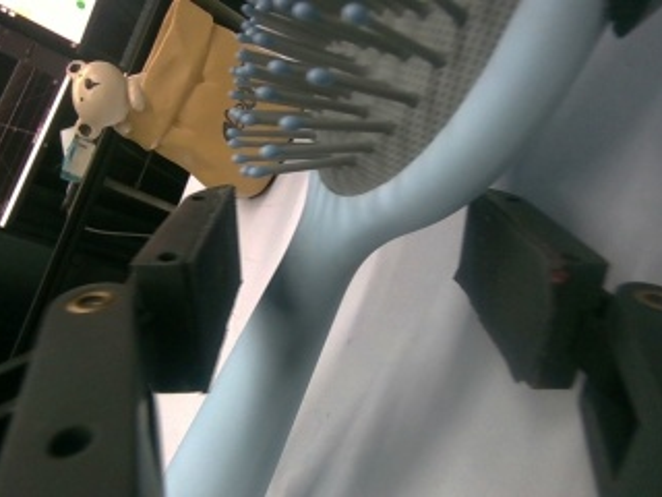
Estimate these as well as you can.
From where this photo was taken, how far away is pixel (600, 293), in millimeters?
67 mm
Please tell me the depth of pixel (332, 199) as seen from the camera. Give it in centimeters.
8.4 cm
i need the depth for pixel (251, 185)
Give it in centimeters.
24.1 cm
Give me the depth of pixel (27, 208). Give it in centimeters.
147.5 cm
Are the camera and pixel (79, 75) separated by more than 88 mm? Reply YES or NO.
YES
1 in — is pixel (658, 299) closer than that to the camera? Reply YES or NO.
NO
